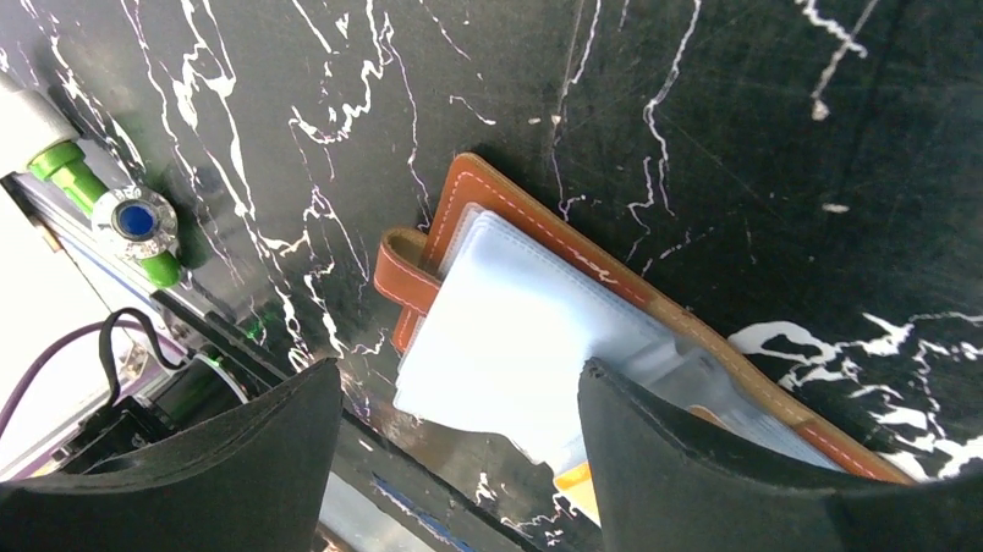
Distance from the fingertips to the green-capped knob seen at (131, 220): 21.6cm.
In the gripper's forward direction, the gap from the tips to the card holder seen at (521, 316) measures 0.7cm.
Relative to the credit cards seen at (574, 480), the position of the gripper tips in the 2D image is higher.
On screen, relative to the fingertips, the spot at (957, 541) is lower.
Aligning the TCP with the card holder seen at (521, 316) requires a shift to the right.
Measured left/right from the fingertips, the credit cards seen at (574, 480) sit 3.9cm right.
